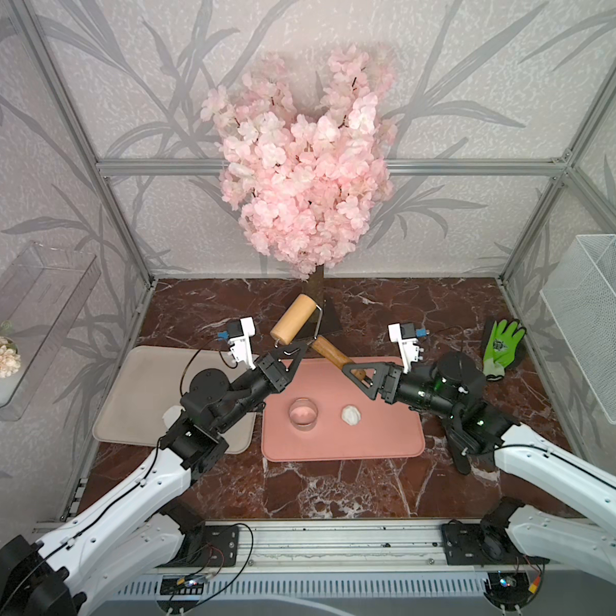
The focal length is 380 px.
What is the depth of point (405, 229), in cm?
113.9
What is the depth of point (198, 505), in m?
0.806
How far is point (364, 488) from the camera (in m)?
0.824
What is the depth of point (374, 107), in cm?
55.5
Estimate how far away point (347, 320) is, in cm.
112.0
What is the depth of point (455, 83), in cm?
83.7
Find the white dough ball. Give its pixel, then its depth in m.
(350, 415), 0.899 m
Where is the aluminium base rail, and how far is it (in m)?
(282, 568), 0.737 m
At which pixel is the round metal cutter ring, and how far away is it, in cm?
(303, 411), 93.7 cm
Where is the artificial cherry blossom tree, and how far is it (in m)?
(305, 184), 0.644 m
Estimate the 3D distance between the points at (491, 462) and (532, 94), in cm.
80.3
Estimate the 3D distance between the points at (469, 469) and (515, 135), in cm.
80.1
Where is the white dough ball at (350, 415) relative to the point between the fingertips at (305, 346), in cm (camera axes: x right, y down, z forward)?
10.5, 18.5, 20.8
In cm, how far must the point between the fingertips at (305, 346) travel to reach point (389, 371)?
15.6
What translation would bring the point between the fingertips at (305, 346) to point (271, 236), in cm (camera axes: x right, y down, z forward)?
-6.4, -20.3, 0.9
